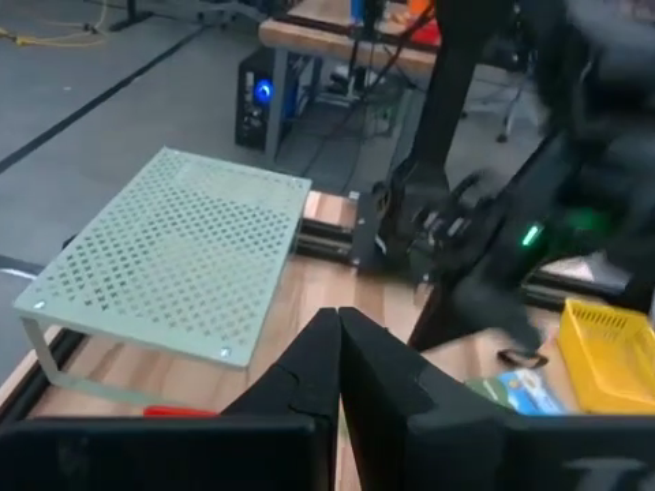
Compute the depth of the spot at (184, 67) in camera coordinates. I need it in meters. About 3.353 m
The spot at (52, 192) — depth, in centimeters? About 196.5 cm
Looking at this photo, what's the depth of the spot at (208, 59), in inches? About 139.9 in
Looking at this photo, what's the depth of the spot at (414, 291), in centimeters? About 68.1 cm
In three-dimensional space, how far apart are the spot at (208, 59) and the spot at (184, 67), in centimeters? About 27.7 cm
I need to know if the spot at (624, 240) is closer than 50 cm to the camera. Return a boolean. True
